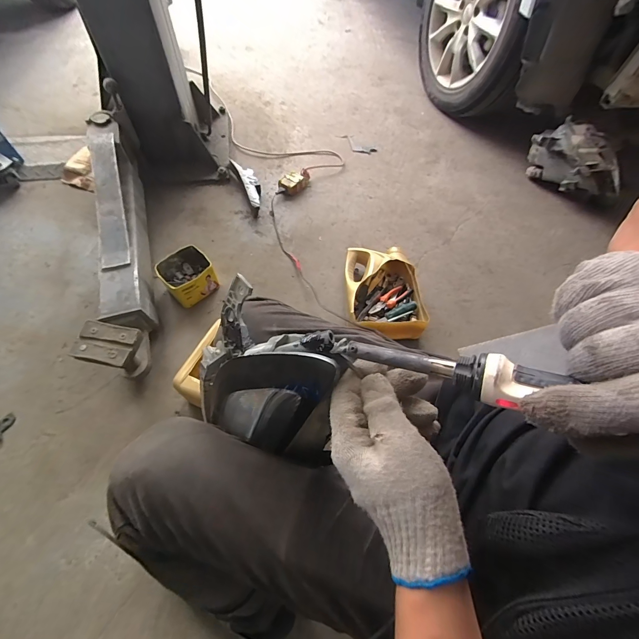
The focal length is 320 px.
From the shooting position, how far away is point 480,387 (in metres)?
0.184

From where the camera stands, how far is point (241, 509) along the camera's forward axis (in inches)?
11.48

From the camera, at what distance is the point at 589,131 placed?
1.133 meters

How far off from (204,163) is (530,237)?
121.5 cm

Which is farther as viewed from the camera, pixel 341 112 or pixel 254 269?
pixel 341 112

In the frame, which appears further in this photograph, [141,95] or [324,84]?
[324,84]

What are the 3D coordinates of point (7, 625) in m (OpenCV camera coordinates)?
(-0.553, 0.542, 0.562)

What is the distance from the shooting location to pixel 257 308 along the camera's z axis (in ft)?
1.448

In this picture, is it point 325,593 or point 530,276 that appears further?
point 530,276

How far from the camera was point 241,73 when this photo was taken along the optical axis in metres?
1.697

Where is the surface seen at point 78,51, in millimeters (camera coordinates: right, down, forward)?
(-1303, -1450, 1715)

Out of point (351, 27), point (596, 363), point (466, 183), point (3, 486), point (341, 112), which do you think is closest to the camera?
point (596, 363)

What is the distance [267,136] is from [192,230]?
628 mm

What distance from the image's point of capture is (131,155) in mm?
1058

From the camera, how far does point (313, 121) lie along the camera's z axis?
58.24 inches

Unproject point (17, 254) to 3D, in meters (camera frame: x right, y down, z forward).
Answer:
(-0.956, -0.205, 1.004)

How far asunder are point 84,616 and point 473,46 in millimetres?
2156

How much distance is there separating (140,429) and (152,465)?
0.520 metres

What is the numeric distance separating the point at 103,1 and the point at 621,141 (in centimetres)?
199.8

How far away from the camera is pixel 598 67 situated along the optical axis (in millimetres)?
1217

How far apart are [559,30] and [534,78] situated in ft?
0.514

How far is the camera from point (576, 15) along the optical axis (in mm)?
998

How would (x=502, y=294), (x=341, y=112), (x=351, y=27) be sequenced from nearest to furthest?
(x=502, y=294), (x=341, y=112), (x=351, y=27)
